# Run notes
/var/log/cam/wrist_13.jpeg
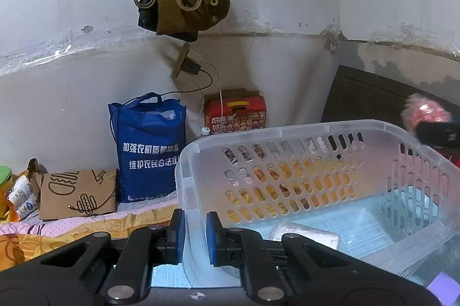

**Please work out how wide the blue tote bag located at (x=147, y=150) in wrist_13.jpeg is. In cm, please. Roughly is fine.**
24 centimeters

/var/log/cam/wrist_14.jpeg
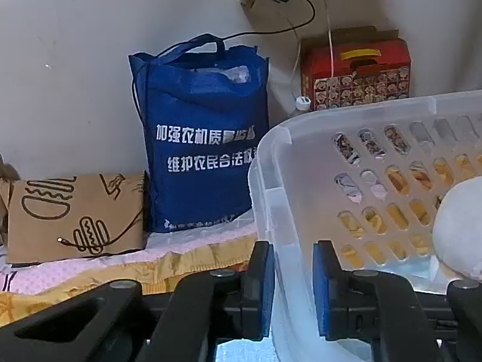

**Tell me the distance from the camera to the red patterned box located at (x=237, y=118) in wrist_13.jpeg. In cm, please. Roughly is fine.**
102 centimeters

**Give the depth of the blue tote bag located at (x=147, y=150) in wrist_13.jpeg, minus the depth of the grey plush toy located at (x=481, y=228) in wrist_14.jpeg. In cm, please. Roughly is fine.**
60 centimeters

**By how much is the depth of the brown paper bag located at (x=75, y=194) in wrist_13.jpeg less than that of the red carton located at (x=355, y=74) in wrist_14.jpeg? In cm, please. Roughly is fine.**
16 centimeters

